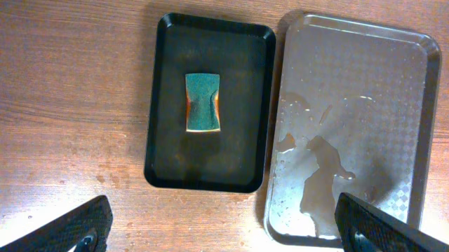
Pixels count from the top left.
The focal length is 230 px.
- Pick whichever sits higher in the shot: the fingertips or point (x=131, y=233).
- In the shot, the fingertips appear higher than point (x=131, y=233).
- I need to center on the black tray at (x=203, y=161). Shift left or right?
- Left, no doubt.
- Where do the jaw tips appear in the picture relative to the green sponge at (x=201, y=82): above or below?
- In the picture, the jaw tips are below the green sponge at (x=201, y=82).
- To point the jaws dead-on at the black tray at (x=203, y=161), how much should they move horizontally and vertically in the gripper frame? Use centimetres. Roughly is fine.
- You'd move 4 centimetres left and 16 centimetres down.
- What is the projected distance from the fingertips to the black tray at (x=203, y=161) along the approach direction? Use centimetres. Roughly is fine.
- Approximately 26 centimetres.
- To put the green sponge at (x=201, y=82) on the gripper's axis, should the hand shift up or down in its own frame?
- The gripper should go down.
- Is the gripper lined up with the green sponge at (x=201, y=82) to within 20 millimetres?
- no
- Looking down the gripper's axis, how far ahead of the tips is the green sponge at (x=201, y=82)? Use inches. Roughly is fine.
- Estimated 11 inches.
